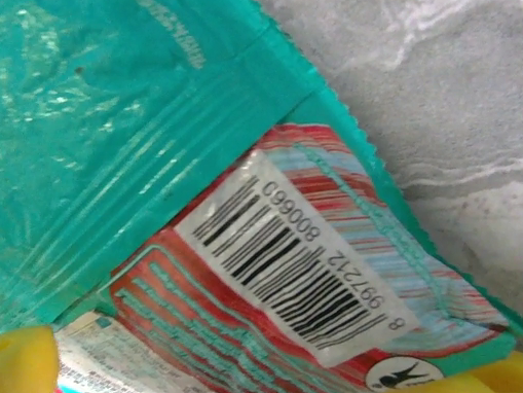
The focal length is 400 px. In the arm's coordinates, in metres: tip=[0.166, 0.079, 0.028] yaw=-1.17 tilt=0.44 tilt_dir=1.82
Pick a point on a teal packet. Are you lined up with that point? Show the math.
Teal packet: pixel (121, 167)
Where the gripper would land: (215, 342)
Error right in the image: about -0.013 m
Error up in the image: about 0.044 m
Image right, in the arm's axes = (cos(yaw), sin(yaw)) = (cos(-1.17), sin(-1.17)) = (0.390, -0.921)
Image up, in the arm's axes = (-sin(yaw), cos(yaw)) = (0.921, 0.390)
Move = error right * image right + error up * image up = -0.013 * (0.390, -0.921) + 0.044 * (0.921, 0.390) = (0.035, 0.029) m
New position = tip + move = (0.166, 0.079) + (0.035, 0.029) = (0.201, 0.108) m
Distance to move = sqrt(0.035^2 + 0.029^2) = 0.045 m
Lined up (within 0.02 m)? 0.045 >= 0.02, so no
